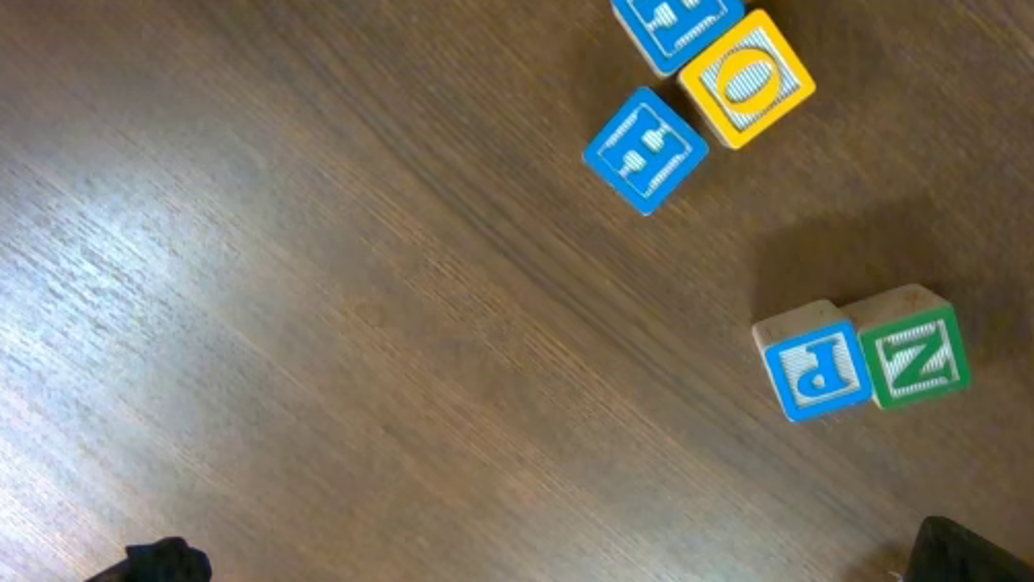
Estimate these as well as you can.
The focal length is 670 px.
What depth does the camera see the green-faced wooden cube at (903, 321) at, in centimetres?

21.8

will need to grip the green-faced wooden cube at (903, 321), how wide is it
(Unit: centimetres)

3.0

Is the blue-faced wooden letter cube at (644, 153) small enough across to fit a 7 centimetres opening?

Yep.

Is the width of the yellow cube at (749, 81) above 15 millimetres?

Yep.

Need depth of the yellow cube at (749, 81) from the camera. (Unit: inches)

8.0

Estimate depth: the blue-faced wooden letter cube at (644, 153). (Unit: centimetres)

21.6

